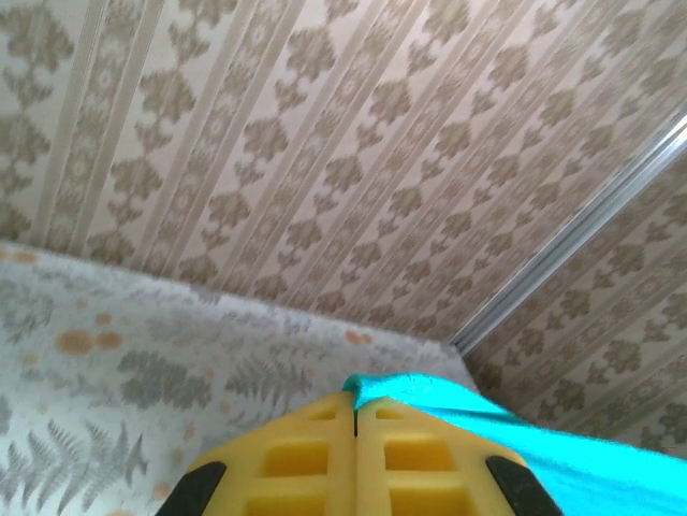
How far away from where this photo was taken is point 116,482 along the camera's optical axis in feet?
1.475

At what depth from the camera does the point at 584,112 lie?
0.740 m

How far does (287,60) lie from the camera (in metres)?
0.551

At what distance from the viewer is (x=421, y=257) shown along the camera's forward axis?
34.58 inches

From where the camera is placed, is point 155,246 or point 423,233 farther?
point 423,233

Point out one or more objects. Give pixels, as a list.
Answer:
- teal cloth (515, 434)

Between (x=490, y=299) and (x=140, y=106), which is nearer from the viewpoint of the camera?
(x=140, y=106)

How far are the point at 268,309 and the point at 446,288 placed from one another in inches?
16.38

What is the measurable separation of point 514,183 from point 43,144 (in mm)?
769

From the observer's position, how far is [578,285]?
91.6 cm

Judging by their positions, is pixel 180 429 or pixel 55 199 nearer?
pixel 180 429

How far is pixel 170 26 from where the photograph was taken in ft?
1.608

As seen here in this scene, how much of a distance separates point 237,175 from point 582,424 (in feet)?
2.660

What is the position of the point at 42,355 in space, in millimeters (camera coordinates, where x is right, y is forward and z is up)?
(-372, 504, -118)

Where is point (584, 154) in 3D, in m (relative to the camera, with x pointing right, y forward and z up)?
(0.461, 0.806, 0.203)

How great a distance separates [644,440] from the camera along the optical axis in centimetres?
74.1

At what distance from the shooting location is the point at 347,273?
33.33 inches

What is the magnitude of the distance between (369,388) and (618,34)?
0.802 meters
